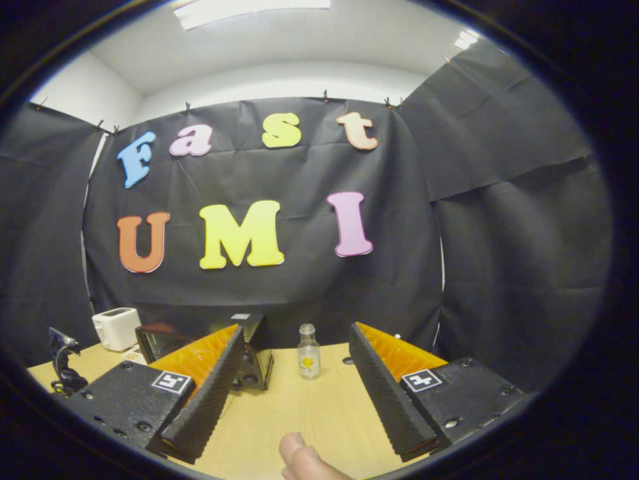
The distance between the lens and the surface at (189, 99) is 86 cm.
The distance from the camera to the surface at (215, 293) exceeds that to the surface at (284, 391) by 36 cm.
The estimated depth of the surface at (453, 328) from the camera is 78 cm.
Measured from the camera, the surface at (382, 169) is 95 cm away.
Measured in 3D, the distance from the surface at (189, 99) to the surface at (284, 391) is 166 cm.
